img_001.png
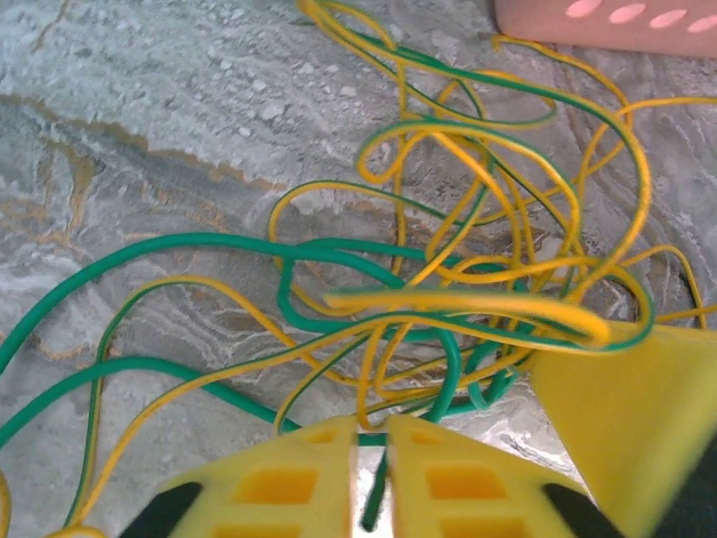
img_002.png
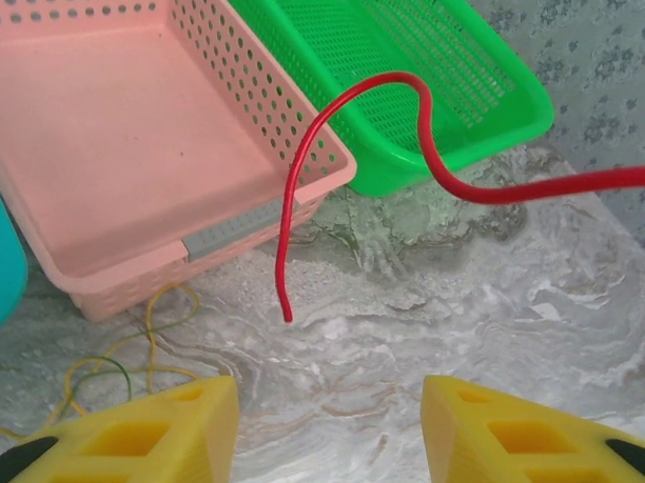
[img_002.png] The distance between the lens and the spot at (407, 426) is 308 millimetres.
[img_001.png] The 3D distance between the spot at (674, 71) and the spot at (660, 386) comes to 140 millimetres.
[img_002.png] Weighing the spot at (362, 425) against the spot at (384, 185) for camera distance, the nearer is the spot at (362, 425).
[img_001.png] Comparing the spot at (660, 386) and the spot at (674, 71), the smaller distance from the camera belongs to the spot at (660, 386).
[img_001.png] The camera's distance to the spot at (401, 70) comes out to 129 millimetres.
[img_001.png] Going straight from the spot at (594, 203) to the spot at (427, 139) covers 61 millimetres.
